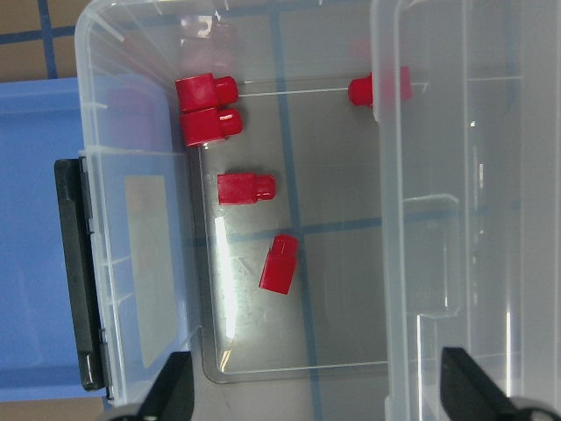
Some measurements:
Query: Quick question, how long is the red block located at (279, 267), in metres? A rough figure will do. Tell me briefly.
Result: The length of the red block located at (279, 267) is about 0.06 m.
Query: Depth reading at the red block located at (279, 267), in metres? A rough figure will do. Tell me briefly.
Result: The red block located at (279, 267) sits 0.41 m from the camera.
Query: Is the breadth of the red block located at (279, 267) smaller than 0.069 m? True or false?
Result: true
